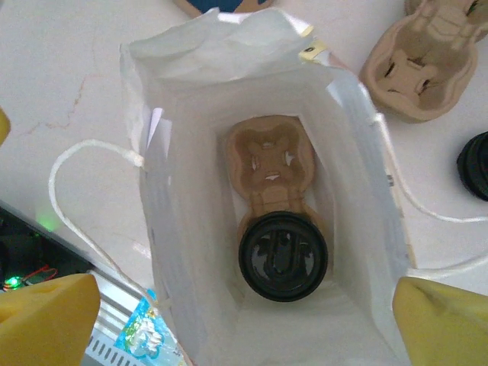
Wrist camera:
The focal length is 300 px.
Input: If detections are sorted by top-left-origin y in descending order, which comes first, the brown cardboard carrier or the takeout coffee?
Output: The takeout coffee
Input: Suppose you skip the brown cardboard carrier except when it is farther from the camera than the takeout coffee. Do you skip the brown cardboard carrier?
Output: No
